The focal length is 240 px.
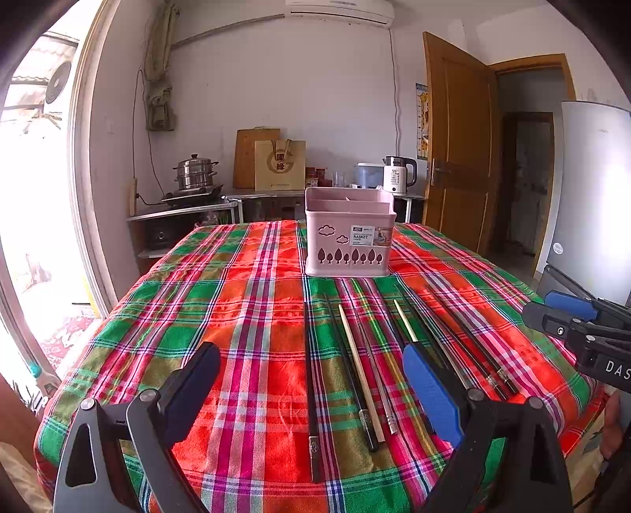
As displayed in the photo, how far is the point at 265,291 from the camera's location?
35.4 centimetres

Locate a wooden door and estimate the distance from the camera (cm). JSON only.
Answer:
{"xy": [457, 138], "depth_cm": 120.3}

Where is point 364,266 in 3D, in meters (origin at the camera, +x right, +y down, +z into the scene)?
(0.087, -0.016, 0.401)

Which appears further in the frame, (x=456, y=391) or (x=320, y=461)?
(x=320, y=461)

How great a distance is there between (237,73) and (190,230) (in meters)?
1.21

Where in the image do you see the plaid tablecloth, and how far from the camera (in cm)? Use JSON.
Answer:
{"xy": [253, 316], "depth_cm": 30.0}

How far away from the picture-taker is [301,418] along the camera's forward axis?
173 mm

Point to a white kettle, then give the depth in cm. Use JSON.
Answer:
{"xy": [397, 176], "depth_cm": 126.7}

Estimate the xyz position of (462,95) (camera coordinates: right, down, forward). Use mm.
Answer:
(1024, -1236, 1061)

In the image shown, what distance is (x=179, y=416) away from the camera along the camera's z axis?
2.51 inches

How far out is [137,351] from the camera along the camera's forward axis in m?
0.22

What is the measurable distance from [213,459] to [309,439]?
0.07 meters

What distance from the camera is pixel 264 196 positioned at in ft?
4.05

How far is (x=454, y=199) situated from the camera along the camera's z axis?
139.8cm

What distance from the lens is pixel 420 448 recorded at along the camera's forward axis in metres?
0.14

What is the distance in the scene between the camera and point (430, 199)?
135.9cm

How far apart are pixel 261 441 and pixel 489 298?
0.39 m

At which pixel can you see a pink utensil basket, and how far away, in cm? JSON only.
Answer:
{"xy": [349, 233], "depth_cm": 37.6}

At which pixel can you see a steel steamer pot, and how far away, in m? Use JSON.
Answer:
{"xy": [195, 173], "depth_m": 1.246}

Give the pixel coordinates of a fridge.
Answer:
(595, 190)

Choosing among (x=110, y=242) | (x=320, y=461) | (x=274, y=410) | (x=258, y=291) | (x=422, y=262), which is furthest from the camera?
(x=110, y=242)

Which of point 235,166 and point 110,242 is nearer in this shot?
point 110,242

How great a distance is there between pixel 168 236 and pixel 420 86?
2.21 meters
